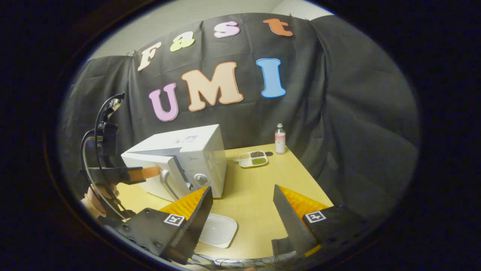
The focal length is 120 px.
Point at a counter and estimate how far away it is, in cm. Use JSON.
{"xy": [259, 180], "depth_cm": 47.8}
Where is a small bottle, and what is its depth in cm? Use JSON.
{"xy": [280, 138], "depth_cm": 62.0}
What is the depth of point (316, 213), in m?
0.06
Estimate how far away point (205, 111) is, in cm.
71.6
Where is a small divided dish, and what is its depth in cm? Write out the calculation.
Pixel: (253, 158)
Endpoints: (237, 161), (267, 157)
Size in the image = √((267 − 237)² + (161 − 157)²) = 30 px
Real size ≈ 16.2 cm
Depth = focal length × real size ÷ size in the image = 120 × 16.2 ÷ 30 = 64.8 cm
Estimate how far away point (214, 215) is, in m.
0.32
